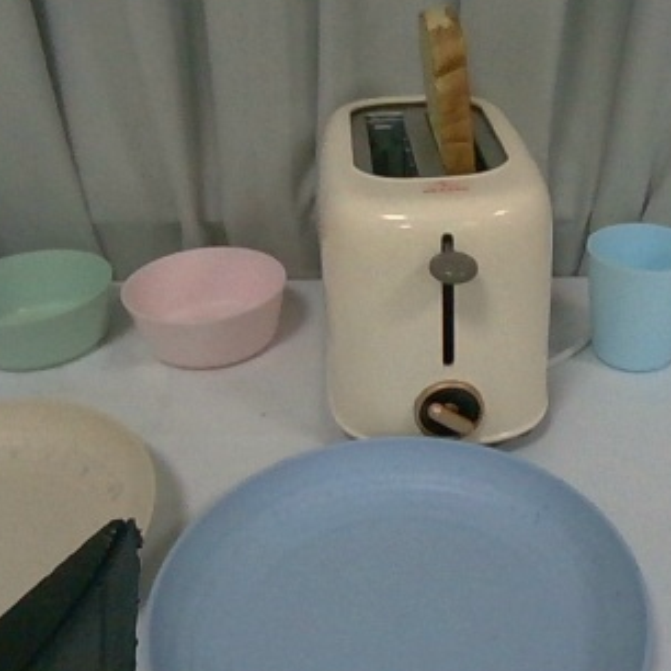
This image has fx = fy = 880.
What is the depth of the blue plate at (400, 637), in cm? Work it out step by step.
Actual span ~ 21.8 cm
Edges: (150, 637), (647, 637)
Span in pixels = 647 - 150 = 497 px
Depth = focal length * actual span / span in pixels = 880 * 21.8 / 497 = 38.6 cm
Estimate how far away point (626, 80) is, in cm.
61.5
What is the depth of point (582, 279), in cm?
70.4
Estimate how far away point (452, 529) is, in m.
0.461
